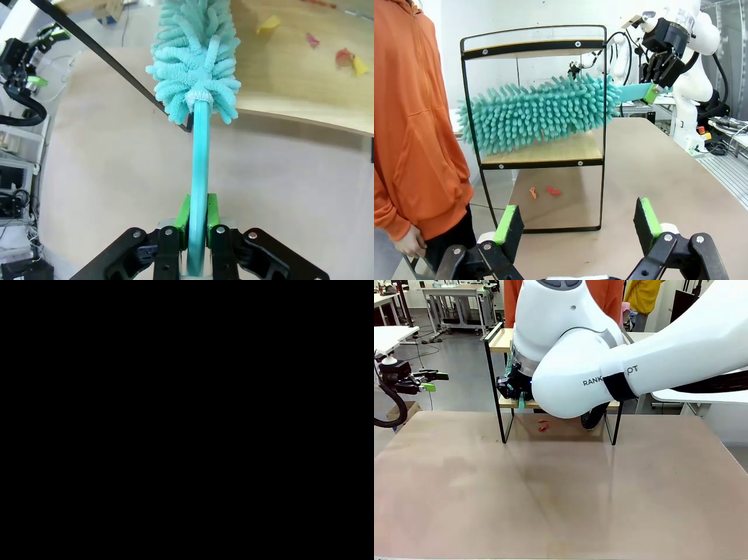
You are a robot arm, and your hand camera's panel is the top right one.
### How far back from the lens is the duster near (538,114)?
Along the camera's viewing axis, the duster near (538,114) is 31.1 centimeters out.

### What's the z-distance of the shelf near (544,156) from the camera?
Looking through the camera, the shelf near (544,156) is about 34.3 centimeters away.

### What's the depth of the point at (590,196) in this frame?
The point at (590,196) is at a depth of 50.1 centimeters.

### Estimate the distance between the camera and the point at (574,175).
In camera coordinates, the point at (574,175) has a depth of 59.1 centimeters.

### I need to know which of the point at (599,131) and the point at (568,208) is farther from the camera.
Of the point at (599,131) and the point at (568,208), the more distant from the viewpoint is the point at (599,131).

